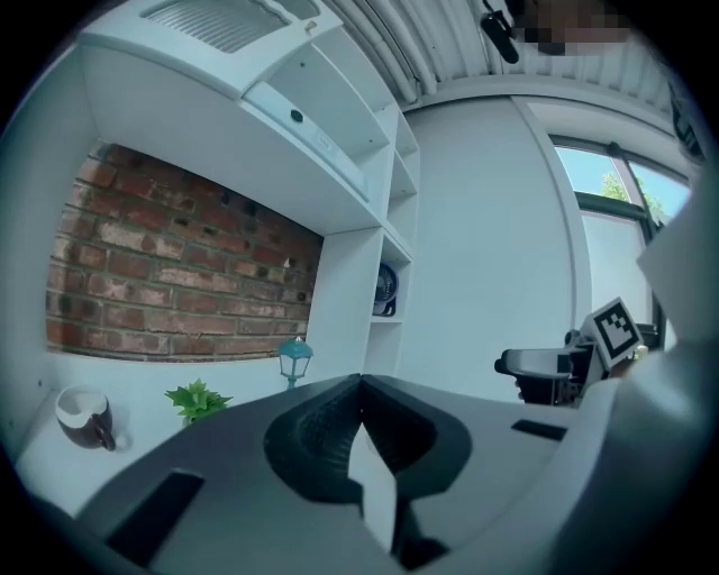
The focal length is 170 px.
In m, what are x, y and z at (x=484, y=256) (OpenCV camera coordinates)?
(0.546, -0.135, 0.631)

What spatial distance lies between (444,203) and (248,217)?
0.851 meters

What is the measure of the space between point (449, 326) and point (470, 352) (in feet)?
0.450

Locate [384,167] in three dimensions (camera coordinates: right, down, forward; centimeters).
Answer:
(8.1, -37.2, 45.9)

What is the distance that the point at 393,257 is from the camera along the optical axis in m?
0.646

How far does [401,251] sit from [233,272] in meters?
0.535

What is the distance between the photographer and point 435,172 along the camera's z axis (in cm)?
79.7

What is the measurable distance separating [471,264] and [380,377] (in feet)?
2.458

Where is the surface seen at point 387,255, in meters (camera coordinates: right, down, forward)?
(0.108, -0.122, 0.631)

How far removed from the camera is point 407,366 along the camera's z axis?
702 mm

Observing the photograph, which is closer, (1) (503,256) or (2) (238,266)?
(2) (238,266)

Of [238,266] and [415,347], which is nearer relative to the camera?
[238,266]

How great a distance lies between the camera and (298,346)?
32.6 cm

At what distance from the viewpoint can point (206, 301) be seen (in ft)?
1.183

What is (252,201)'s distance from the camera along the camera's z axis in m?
0.437

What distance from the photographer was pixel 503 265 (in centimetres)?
58.7

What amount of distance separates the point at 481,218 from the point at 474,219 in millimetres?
33

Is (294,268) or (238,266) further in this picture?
(294,268)

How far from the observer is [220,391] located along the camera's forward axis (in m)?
0.315

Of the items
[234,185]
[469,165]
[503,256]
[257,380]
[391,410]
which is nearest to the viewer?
[391,410]

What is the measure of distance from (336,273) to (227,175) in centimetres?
38.0

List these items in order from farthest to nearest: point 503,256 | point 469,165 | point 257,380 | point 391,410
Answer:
point 469,165
point 503,256
point 257,380
point 391,410

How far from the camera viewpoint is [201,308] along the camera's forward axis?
351 mm
